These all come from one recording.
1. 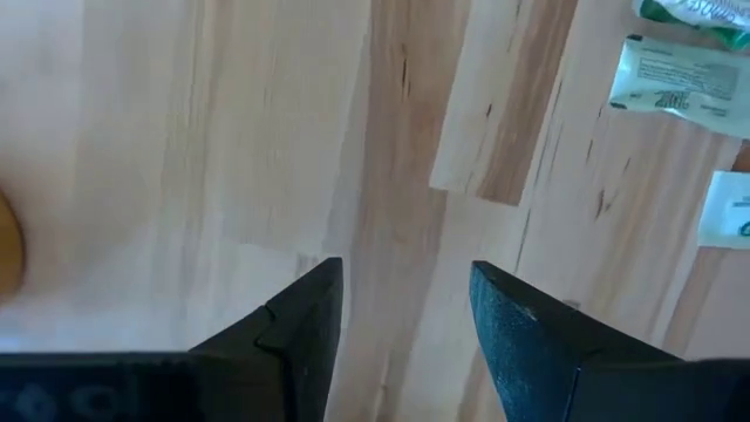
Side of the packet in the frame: right.
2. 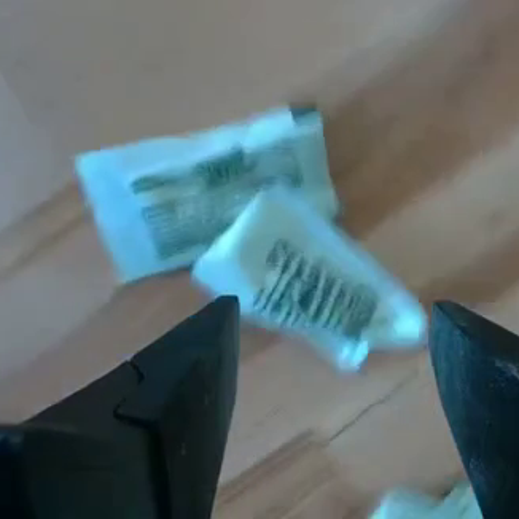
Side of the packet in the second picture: left.
